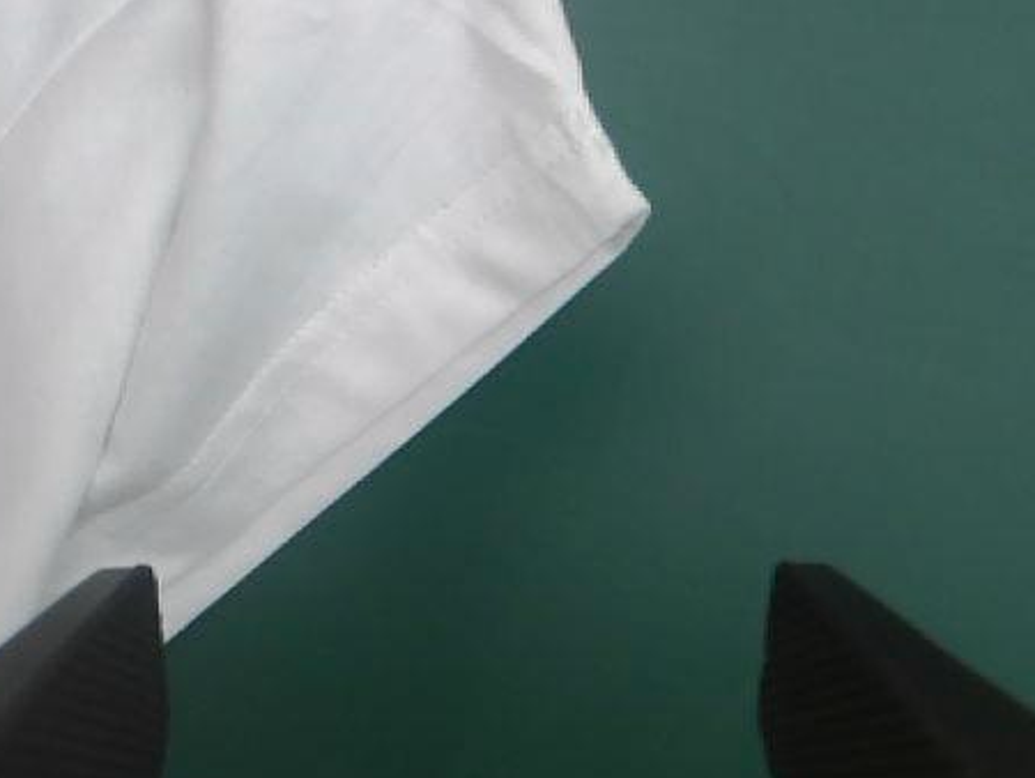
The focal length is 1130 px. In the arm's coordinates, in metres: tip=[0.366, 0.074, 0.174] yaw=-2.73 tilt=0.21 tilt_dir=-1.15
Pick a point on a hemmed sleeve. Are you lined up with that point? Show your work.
Hemmed sleeve: at (401, 286)
Going straight down, the gripper lands at: (451, 433)
Error right in the image: about -0.010 m
Error up in the image: about 0.029 m
Image right, in the arm's axes = (cos(yaw), sin(yaw)) = (cos(-2.73), sin(-2.73)) = (-0.916, -0.400)
Image up, in the arm's axes = (-sin(yaw), cos(yaw)) = (0.400, -0.916)
Move = error right * image right + error up * image up = -0.010 * (-0.916, -0.400) + 0.029 * (0.400, -0.916) = (0.021, -0.023) m
New position = tip + move = (0.366, 0.074) + (0.021, -0.023) = (0.387, 0.051) m
Length of the move = sqrt(0.021^2 + (-0.023)^2) = 0.031 m
Lined up (within 0.02 m)? 0.031 >= 0.02, so no
